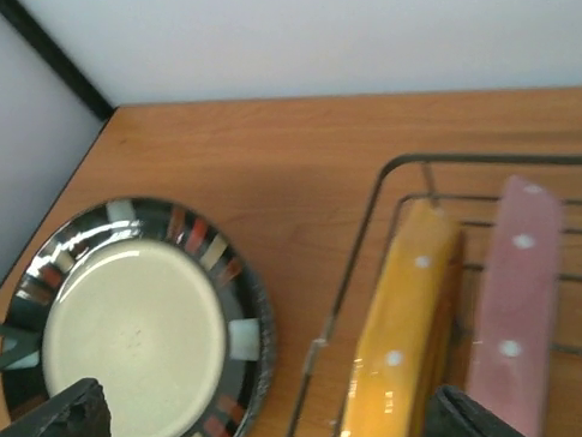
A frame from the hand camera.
If the lifted plate at pixel (136, 342) were picked up and set down at the pink dotted plate at pixel (508, 301), which way would it have moved across the image: left or right?
right
Which way does the pink dotted plate at pixel (508, 301) need to move relative to the camera to reach the lifted plate at pixel (136, 342), farther or closer?
farther
